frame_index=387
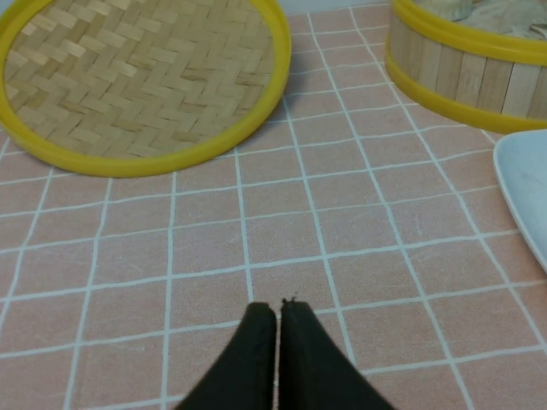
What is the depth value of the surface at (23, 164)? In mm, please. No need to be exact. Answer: The range from the camera to the surface at (23, 164) is 406 millimetres.
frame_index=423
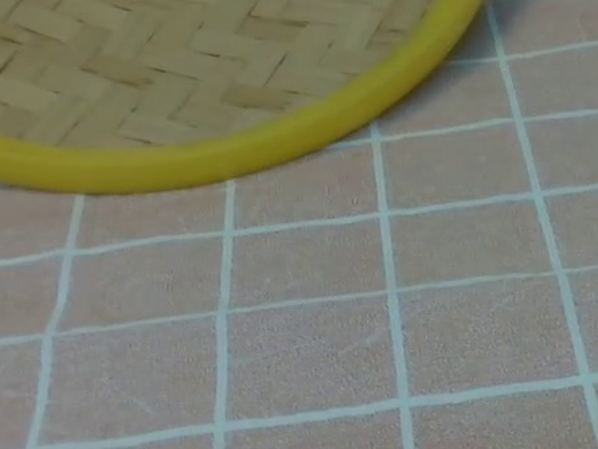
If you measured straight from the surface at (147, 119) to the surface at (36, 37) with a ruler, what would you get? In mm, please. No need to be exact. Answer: In the real scene, the surface at (147, 119) and the surface at (36, 37) are separated by 62 millimetres, point to point.
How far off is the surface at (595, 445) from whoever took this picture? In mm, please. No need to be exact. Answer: The estimated depth of the surface at (595, 445) from the camera is 287 millimetres.
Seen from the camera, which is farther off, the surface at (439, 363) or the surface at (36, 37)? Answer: For the surface at (439, 363) versus the surface at (36, 37), the deeper object is the surface at (36, 37).
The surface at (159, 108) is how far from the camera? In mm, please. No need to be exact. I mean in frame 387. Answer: The range from the camera to the surface at (159, 108) is 435 millimetres.
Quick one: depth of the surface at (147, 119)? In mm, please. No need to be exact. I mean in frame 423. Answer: From where the picture was taken, the surface at (147, 119) is about 412 millimetres away.
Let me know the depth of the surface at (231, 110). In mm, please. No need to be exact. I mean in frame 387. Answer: Looking through the camera, the surface at (231, 110) is about 422 millimetres away.
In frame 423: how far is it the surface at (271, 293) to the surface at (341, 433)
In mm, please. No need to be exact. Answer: The estimated distance from the surface at (341, 433) to the surface at (271, 293) is 58 millimetres.
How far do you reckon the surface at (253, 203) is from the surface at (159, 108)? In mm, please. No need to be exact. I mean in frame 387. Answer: The actual distance between the surface at (253, 203) and the surface at (159, 108) is close to 141 millimetres.
